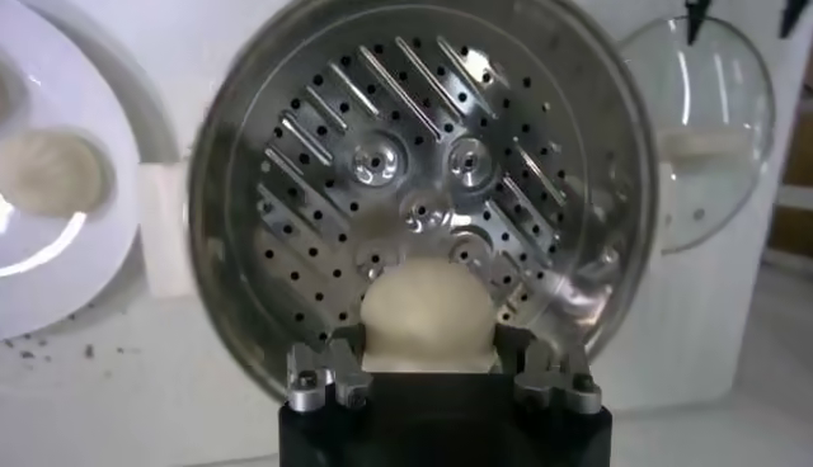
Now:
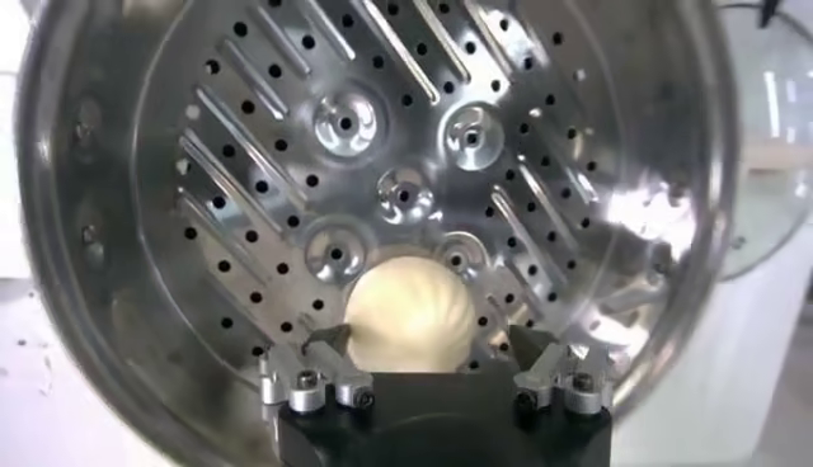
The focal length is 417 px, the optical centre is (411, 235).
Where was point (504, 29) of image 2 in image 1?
[487, 81]
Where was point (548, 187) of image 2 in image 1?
[529, 193]
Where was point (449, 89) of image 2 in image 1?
[448, 129]
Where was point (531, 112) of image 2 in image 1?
[512, 139]
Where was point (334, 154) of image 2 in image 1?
[369, 185]
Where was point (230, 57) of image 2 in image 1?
[289, 124]
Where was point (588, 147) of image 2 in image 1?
[557, 160]
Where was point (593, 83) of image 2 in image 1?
[557, 112]
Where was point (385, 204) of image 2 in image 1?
[409, 218]
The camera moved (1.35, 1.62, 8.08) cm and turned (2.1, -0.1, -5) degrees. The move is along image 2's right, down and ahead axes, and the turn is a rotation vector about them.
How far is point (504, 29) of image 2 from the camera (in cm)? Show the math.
Same point in image 1: (487, 81)
Lens distortion: small
With the camera's turn undone = (487, 81) rotated by (-2.1, 0.1, 5) degrees = (499, 105)
Parallax in y = 105 - 29 = 76 px
Pixels from centre = 105 - 235 = -130 px
Depth = (focal length * move down - pixels from centre * move ahead) / parallax = (417 * 1.62 - (-130) * 8.08) / 76 = (675.54 - (-1050.4)) / 76 = 1725.94 / 76 = 22.7 cm
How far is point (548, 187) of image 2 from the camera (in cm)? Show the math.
Same point in image 1: (529, 193)
Lens distortion: small
With the camera's turn undone = (529, 193) rotated by (-2.1, 0.1, 5) degrees = (532, 219)
Parallax in y = 219 - 187 = 32 px
Pixels from centre = 219 - 235 = -16 px
Depth = (focal length * move down - pixels from centre * move ahead) / parallax = (417 * 1.62 - (-16) * 8.08) / 32 = (675.54 - (-129.28)) / 32 = 804.82 / 32 = 25.2 cm
